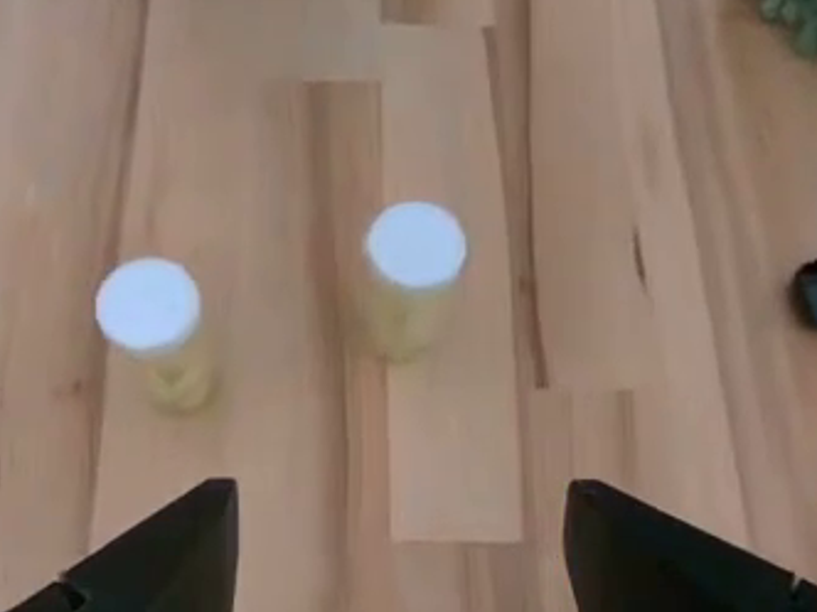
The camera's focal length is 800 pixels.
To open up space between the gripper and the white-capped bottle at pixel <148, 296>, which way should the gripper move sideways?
Right

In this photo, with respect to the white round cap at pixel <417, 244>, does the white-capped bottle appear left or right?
Left

